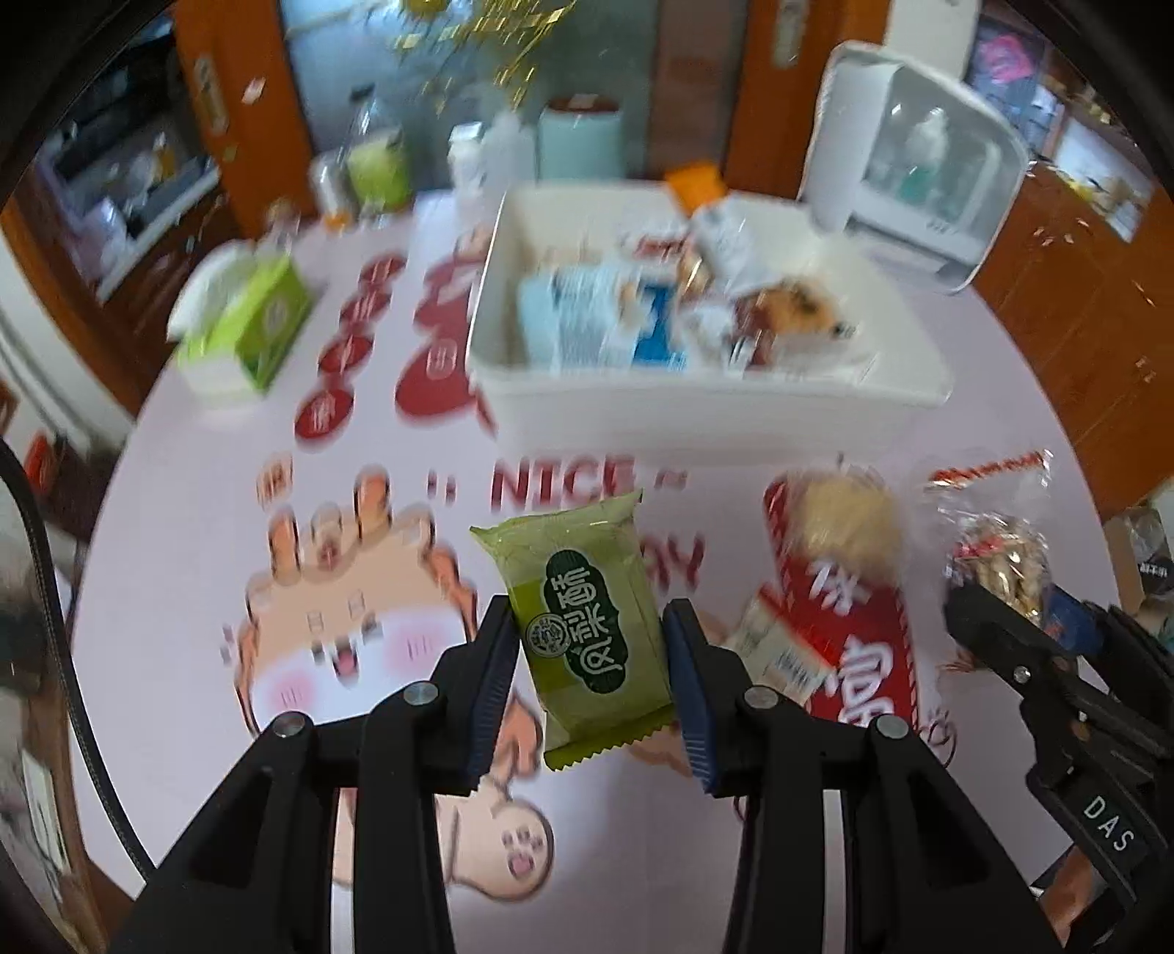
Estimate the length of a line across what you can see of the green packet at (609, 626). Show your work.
Actual size ≈ 3.6 cm
Edge pixels: (523, 647), (661, 614)
Apparent size = √((661 - 523)² + (647 - 614)²) = 142 px
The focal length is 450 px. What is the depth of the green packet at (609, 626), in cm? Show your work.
Depth = focal length · actual size / apparent size = 450 · 3.6 / 142 = 11.4 cm
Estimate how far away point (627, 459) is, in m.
0.294
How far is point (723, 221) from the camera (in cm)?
31.4
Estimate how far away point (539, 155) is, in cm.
41.9
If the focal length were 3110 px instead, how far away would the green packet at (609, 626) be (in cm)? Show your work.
Depth = focal length · actual size / apparent size = 3110 · 3.6 / 142 = 78.8 cm
